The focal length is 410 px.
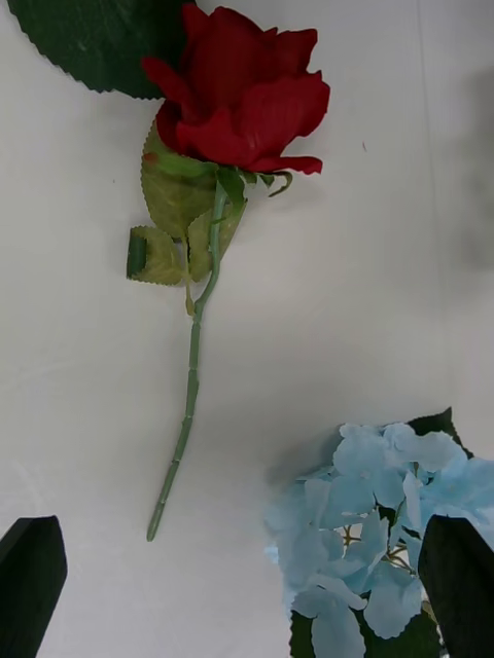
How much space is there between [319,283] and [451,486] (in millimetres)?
160

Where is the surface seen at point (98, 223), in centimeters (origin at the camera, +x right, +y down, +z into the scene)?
(-8.1, -5.9, 22.3)

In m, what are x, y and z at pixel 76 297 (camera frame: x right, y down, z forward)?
(-0.096, -0.018, 0.229)

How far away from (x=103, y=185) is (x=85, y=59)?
0.060 metres

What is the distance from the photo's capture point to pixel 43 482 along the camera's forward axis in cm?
25.0

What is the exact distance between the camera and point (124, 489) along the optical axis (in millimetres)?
268

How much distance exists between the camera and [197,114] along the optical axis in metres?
0.173

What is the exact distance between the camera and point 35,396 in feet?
0.773

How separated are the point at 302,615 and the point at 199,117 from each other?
0.892ft

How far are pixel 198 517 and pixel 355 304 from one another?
191mm

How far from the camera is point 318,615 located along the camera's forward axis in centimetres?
23.0

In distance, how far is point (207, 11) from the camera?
212 mm

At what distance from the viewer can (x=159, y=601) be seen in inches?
11.80

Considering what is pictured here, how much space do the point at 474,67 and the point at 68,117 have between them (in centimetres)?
26.1

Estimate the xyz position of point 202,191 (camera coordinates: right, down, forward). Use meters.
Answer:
(-0.025, -0.080, 0.233)

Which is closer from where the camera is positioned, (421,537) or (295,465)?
(421,537)

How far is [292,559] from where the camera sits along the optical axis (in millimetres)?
242

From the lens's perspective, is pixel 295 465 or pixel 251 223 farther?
pixel 295 465

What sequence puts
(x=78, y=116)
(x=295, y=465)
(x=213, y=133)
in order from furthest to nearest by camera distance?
(x=295, y=465)
(x=78, y=116)
(x=213, y=133)

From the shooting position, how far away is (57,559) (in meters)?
0.100

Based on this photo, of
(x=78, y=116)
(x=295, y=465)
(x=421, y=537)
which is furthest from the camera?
(x=295, y=465)

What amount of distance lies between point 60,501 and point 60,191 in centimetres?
19.0

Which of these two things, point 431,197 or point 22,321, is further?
point 431,197
